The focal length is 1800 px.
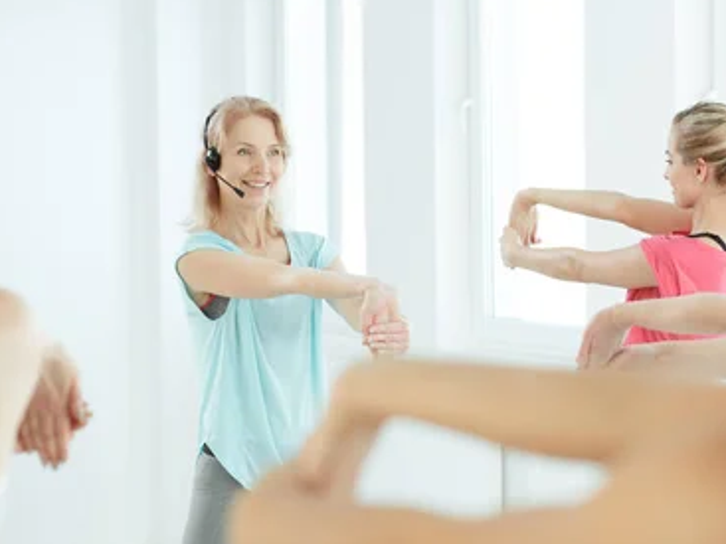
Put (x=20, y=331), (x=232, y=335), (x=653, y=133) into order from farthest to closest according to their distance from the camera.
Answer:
(x=653, y=133) → (x=232, y=335) → (x=20, y=331)

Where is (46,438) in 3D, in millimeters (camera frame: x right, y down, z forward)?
(-337, 178, 1934)

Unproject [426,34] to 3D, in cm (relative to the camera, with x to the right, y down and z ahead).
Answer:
(23, -87, 659)

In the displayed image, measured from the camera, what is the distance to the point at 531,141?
6.45 m

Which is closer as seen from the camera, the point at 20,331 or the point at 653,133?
the point at 20,331

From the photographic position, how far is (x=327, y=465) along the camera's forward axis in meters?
0.64

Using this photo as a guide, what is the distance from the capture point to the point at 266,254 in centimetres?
401

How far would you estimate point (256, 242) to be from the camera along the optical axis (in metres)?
4.03

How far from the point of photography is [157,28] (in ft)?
24.6

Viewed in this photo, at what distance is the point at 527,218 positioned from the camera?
13.4 ft

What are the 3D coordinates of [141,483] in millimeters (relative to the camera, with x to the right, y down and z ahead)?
(-934, 893, 7616)

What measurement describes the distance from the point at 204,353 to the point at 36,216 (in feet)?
11.6

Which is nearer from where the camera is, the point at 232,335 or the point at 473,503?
the point at 232,335

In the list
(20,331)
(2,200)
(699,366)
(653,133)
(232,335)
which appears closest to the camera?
(20,331)

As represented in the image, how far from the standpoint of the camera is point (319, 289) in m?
3.69

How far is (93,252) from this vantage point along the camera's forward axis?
7.48 m

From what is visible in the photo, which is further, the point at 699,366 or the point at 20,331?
the point at 699,366

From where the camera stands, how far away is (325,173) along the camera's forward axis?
7493 millimetres

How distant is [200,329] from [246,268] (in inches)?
12.1

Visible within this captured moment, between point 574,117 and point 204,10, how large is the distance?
2073 millimetres

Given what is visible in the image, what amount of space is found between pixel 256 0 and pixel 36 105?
1.02m

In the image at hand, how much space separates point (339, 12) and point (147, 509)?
7.33 ft

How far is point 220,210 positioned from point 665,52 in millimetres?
1978
